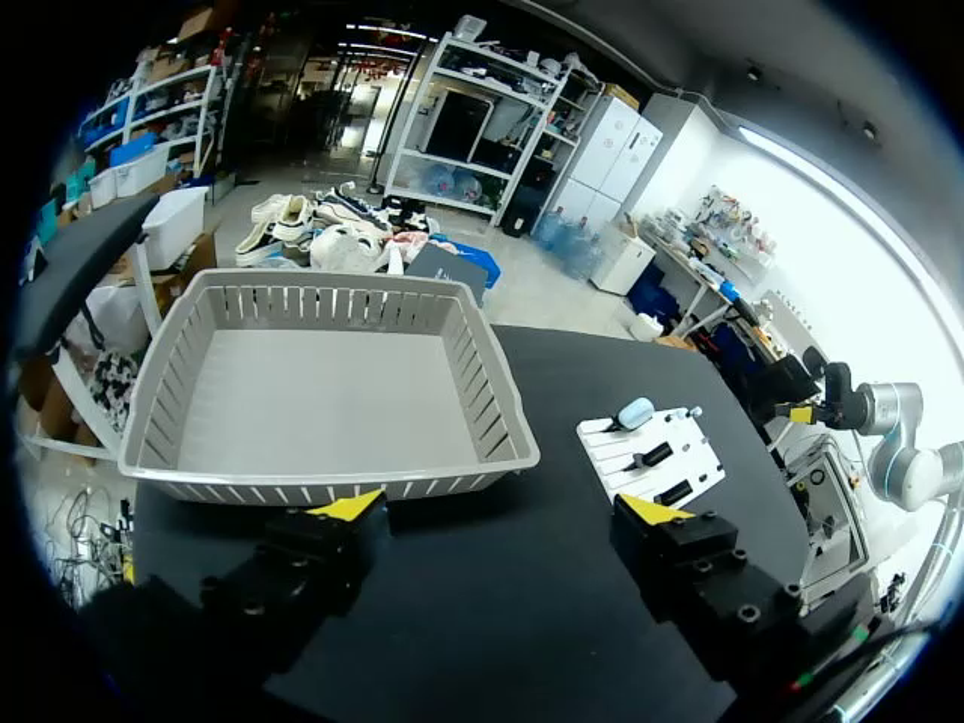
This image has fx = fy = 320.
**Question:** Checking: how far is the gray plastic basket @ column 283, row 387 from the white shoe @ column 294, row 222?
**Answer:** Best guess: 67.9 centimetres.

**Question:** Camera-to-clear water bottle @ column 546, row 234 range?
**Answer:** Maybe 304.7 centimetres.

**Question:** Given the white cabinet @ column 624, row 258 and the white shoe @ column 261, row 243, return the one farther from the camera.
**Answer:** That would be the white cabinet.

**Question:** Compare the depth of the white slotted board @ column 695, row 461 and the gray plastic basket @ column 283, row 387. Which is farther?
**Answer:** That would be the white slotted board.

